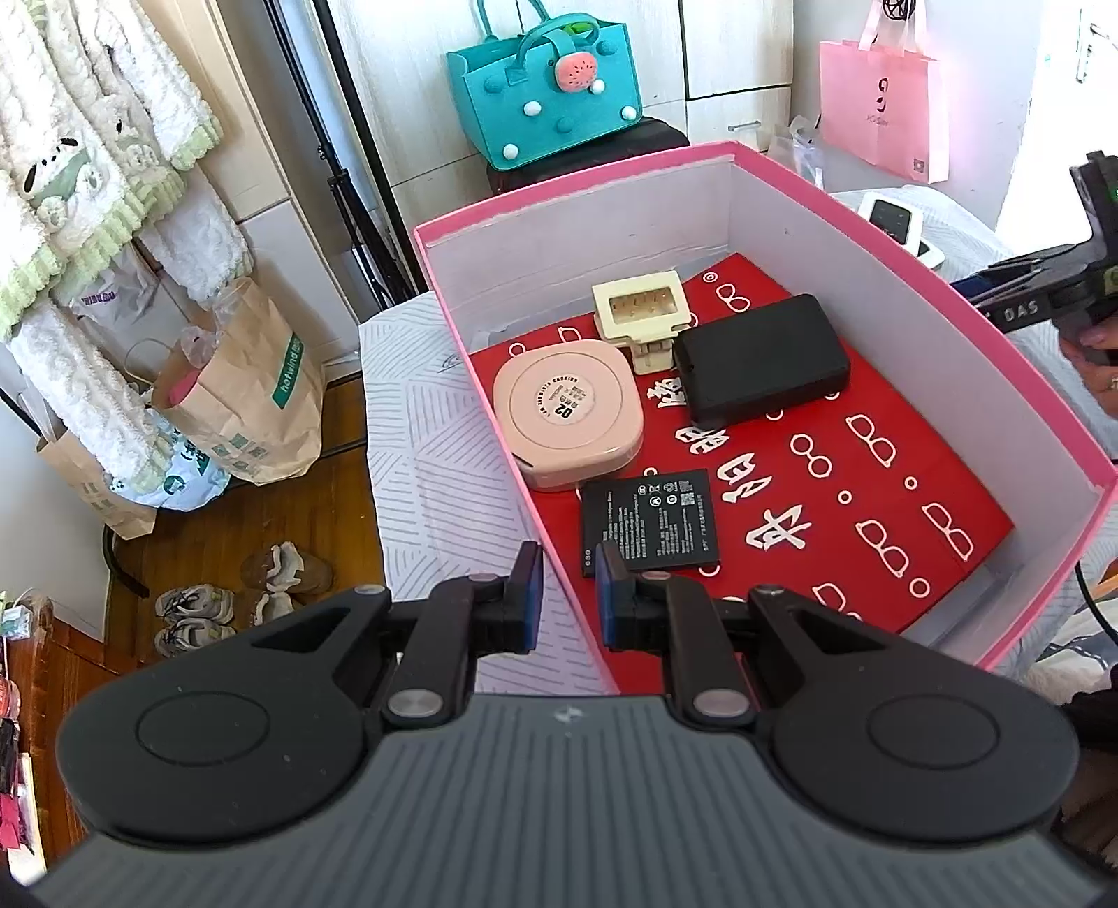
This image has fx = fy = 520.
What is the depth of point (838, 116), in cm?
87.0
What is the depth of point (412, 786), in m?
0.04
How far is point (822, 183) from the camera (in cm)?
109.7
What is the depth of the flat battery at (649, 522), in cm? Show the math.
Real size ≈ 6.2 cm
Opposite edges: (581, 529), (714, 517)
Size in the image = √((714 − 581)² + (529 − 517)²) = 134 px
Depth = focal length × real size / size in the image = 520 × 6.2 / 134 = 24.1 cm
